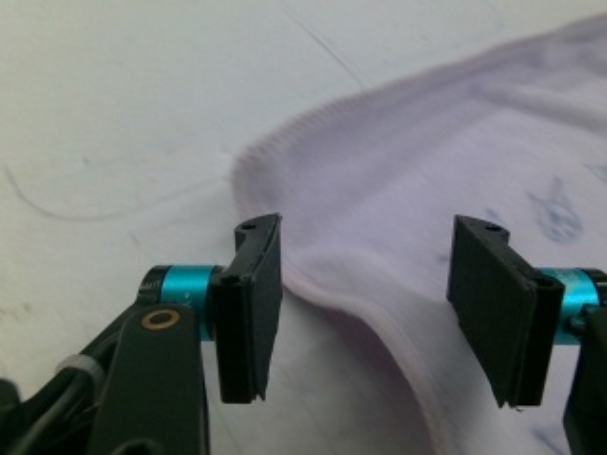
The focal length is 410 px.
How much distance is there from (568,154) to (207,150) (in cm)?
16.3

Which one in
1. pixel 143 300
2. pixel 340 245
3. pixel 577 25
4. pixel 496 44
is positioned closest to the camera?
pixel 143 300

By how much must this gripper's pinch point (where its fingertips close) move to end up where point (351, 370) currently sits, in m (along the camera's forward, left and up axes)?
(0.004, 0.002, -0.034)

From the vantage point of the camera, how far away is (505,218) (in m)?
0.157

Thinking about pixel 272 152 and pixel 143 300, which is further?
pixel 272 152

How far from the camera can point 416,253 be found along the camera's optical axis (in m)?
0.143

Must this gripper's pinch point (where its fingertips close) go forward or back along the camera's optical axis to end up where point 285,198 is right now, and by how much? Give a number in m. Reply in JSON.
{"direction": "forward", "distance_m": 0.029}

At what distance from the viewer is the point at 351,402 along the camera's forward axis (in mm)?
112

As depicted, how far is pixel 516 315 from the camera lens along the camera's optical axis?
7.3cm

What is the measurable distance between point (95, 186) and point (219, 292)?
94mm

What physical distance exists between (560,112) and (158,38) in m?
0.203

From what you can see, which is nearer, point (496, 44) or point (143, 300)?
point (143, 300)

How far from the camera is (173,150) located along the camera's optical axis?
0.518 ft

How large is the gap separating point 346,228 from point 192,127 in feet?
0.243

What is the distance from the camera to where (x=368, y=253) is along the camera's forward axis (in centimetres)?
14.1

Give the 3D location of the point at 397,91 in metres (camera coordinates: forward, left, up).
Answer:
(0.196, -0.045, 0.065)

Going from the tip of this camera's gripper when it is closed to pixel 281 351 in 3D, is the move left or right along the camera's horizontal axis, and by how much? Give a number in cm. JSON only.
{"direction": "left", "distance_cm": 2.2}

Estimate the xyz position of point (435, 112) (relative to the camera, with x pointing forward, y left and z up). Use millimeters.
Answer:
(191, -62, 54)

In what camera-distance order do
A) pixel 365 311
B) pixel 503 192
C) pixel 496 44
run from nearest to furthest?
1. pixel 365 311
2. pixel 503 192
3. pixel 496 44

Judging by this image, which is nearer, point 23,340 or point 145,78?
point 23,340

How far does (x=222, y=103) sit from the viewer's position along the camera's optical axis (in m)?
0.177

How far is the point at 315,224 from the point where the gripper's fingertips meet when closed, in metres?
0.030

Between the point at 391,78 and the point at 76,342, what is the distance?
17.3 centimetres

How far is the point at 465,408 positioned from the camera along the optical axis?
0.320 feet

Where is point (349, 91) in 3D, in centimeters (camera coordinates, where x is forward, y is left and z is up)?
(19.1, -2.2, 6.3)

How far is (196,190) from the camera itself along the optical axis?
14.8 centimetres
